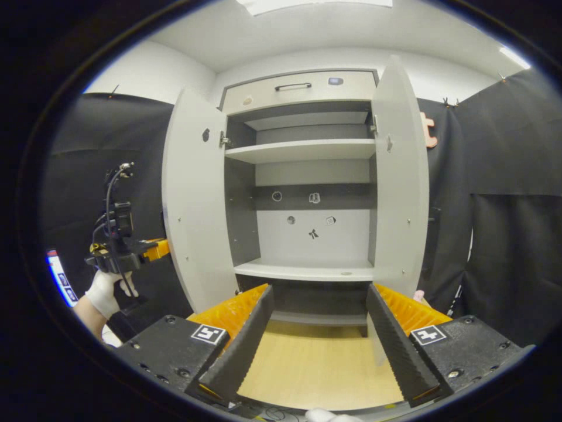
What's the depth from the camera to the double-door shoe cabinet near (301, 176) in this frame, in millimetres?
The depth is 809 mm.

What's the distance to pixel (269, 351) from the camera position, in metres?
Estimated at 0.532 m.

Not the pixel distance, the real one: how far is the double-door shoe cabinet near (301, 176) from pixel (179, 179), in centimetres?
About 53.3 cm apart.

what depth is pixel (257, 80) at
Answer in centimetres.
Its depth is about 51.7 cm.

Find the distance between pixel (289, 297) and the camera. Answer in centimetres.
Its depth is about 76.9 cm.

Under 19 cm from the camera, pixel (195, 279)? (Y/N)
N

